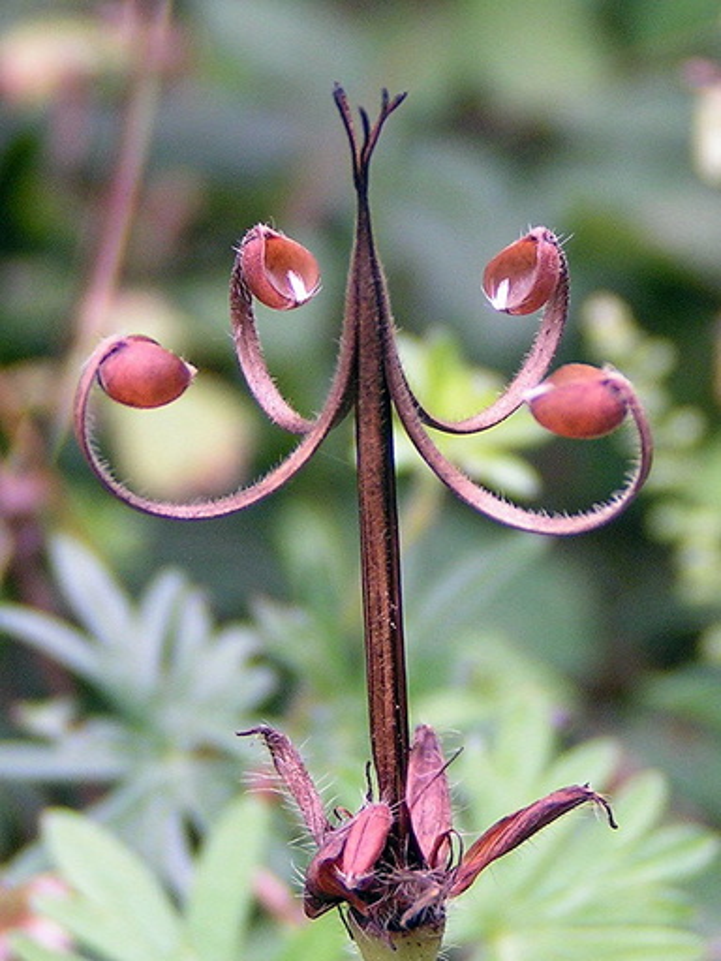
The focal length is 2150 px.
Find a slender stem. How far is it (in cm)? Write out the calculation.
Pixel: (376, 522)
Opposite edges: (365, 196), (393, 804)
Size in the image = sqrt((393 - 365)^2 + (804 - 196)^2) = 609 px
Real size: about 2.6 cm
Depth = focal length * real size / size in the image = 2150 * 2.6 / 609 = 9.2 cm
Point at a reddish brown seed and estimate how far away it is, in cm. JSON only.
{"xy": [579, 402], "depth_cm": 9.1}
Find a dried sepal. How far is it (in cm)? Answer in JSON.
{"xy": [521, 830], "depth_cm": 9.5}
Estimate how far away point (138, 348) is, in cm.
9.3
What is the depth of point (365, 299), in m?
0.092
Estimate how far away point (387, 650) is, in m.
0.094
